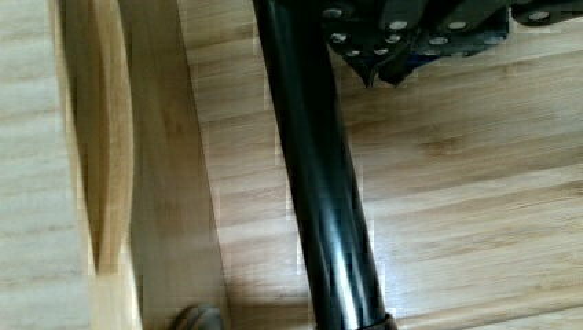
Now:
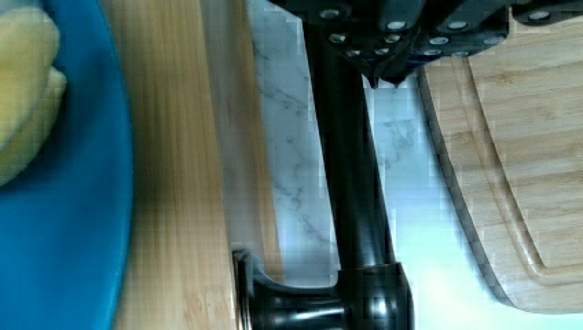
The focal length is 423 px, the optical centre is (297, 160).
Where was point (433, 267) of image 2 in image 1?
out of view
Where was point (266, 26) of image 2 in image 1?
out of view
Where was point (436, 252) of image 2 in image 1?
out of view
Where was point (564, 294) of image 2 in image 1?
out of view
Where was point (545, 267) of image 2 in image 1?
out of view
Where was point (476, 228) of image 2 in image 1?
out of view
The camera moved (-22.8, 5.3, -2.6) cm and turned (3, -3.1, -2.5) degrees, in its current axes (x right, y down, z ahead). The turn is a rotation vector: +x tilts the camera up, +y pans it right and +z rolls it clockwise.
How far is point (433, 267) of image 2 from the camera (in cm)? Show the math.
Same point in image 1: out of view, so can't triangulate
Estimated depth ≈ 23.3 cm
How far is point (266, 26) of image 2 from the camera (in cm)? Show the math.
Same point in image 1: out of view, so can't triangulate
Estimated depth ≈ 26.7 cm
